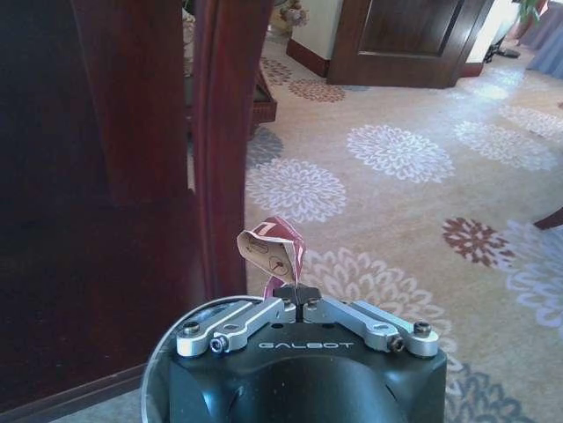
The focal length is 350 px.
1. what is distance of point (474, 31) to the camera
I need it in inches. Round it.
76 in
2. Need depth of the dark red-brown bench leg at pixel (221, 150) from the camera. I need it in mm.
438 mm
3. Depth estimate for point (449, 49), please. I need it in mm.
1939 mm
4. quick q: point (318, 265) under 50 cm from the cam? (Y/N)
N
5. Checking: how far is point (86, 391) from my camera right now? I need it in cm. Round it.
54 cm
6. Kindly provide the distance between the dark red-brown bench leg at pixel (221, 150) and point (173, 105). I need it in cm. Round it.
36 cm
